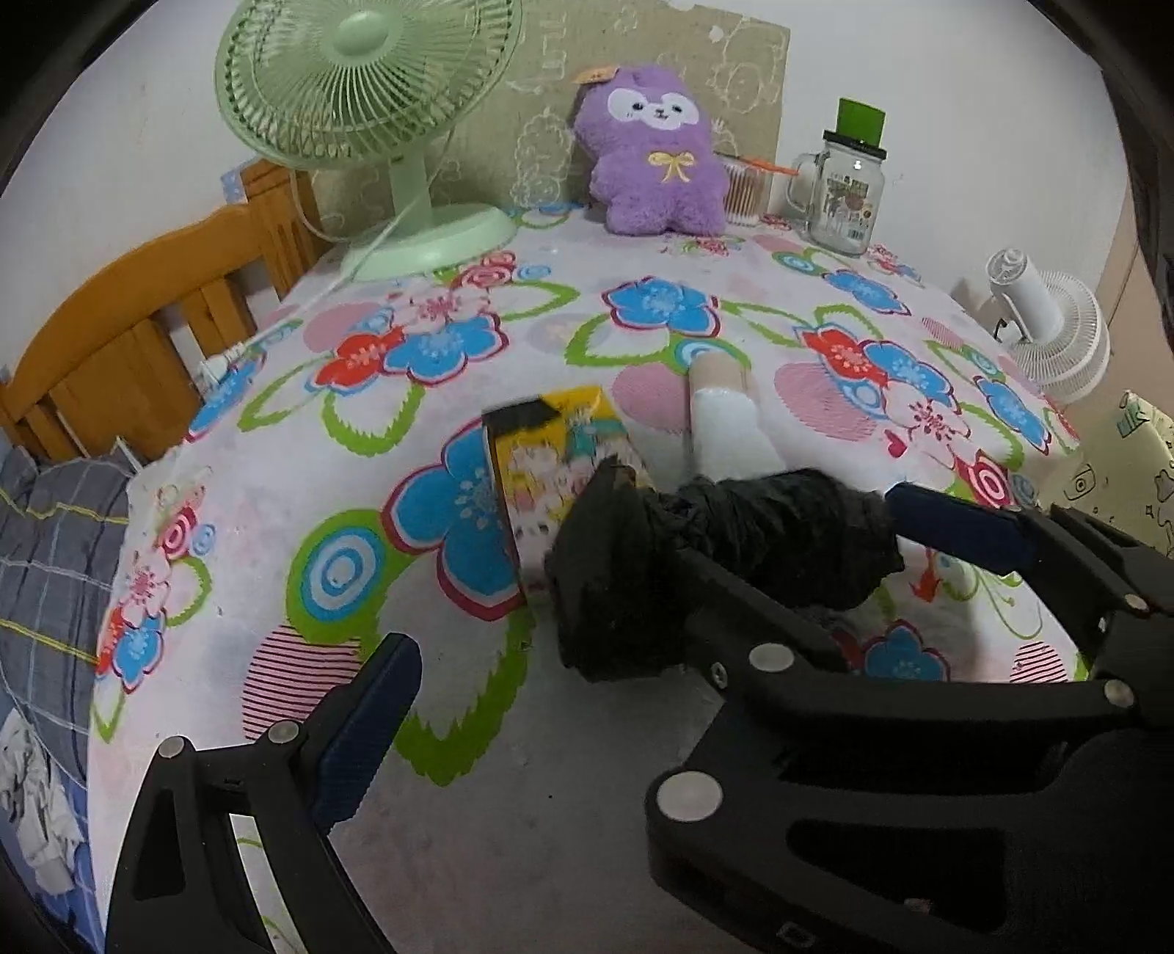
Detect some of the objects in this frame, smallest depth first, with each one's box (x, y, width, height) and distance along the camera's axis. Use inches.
1. yellow cartoon box: [483, 387, 169, 209], 6.0 in
2. white bottle: [689, 350, 98, 132], 6.5 in
3. purple plush toy: [575, 65, 154, 171], 12.4 in
4. glass jar mug: [787, 131, 100, 125], 12.9 in
5. cotton swab container: [721, 156, 52, 70], 15.0 in

